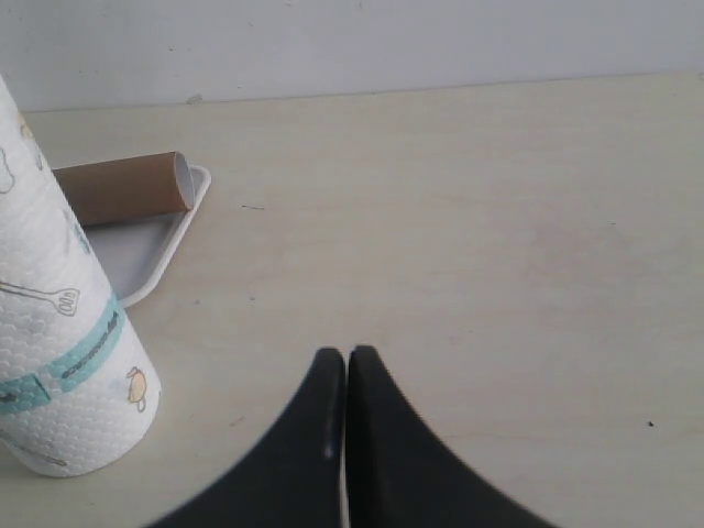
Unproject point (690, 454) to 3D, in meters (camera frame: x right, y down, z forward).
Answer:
(0.161, 0.102, 0.259)

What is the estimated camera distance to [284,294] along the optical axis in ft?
1.231

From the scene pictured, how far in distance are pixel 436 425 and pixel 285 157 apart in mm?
327

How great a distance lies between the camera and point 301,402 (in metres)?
0.091

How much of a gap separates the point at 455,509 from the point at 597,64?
651 mm

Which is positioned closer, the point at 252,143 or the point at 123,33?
the point at 252,143

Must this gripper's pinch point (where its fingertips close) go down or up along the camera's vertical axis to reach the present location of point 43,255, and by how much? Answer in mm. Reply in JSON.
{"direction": "up", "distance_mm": 26}

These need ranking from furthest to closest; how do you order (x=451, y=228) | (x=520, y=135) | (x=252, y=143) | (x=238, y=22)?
(x=238, y=22) → (x=252, y=143) → (x=520, y=135) → (x=451, y=228)

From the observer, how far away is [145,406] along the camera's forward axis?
295 millimetres

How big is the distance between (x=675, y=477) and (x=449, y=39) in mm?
487

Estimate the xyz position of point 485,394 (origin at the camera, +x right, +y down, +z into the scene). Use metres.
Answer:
(0.073, 0.083, 0.296)

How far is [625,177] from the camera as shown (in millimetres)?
453

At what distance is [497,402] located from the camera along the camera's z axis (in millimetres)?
291

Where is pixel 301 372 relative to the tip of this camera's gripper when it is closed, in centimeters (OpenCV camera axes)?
(-2.8, 4.5, 19.9)

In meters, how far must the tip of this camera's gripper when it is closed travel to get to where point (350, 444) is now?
0.021

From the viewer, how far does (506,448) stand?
271 mm

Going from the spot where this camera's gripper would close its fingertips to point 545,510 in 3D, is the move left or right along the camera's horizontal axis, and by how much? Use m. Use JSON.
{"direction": "right", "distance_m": 0.088}

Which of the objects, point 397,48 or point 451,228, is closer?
point 451,228

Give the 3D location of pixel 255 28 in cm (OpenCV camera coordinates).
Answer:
(-10.6, -23.9, 61.2)

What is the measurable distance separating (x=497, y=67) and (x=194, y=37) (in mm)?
348

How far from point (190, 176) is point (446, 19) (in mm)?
329

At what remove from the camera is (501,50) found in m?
0.608

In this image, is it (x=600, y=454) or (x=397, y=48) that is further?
(x=397, y=48)

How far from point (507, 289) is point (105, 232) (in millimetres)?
324

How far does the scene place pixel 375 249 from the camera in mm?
406

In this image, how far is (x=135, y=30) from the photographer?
0.622 metres

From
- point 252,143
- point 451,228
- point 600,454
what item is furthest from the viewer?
point 252,143
